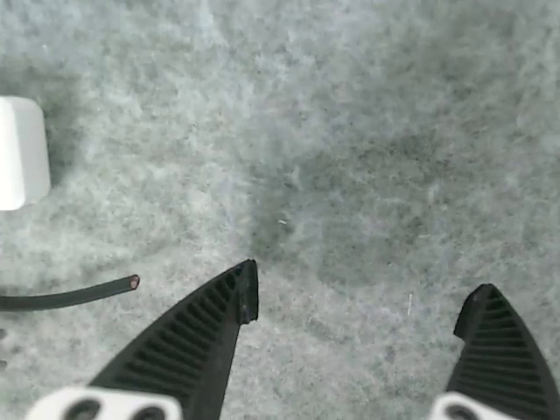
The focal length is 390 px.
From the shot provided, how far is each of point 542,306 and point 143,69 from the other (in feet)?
0.490

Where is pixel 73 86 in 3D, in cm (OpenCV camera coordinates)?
(-6.3, -3.7, 11.7)

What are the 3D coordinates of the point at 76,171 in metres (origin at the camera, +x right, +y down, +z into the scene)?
(-0.065, -0.012, 0.122)

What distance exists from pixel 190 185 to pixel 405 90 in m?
0.071

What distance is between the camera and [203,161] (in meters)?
0.122

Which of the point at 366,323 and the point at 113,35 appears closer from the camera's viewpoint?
the point at 113,35

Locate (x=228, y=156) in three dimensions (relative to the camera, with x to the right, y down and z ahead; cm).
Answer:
(-1.8, -1.7, 12.2)

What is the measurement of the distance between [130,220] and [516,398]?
0.367ft

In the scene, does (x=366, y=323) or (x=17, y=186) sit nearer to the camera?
(x=17, y=186)

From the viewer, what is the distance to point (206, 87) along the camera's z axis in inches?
4.62

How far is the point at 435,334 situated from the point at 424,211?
0.145 feet

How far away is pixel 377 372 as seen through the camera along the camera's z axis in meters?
0.139

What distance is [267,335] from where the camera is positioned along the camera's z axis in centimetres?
13.5

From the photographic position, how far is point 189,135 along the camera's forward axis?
12.0 centimetres

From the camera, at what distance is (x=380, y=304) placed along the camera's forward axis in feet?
0.436

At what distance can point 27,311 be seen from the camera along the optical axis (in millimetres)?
133

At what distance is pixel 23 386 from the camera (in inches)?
5.48

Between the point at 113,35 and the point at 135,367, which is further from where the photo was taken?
the point at 113,35

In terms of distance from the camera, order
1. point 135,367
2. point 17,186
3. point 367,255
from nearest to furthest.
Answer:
point 135,367 < point 17,186 < point 367,255

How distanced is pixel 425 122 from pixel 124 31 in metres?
0.092

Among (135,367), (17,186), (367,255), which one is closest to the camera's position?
(135,367)

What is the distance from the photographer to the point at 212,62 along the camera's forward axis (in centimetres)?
11.6

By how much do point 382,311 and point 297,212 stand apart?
4.5 centimetres
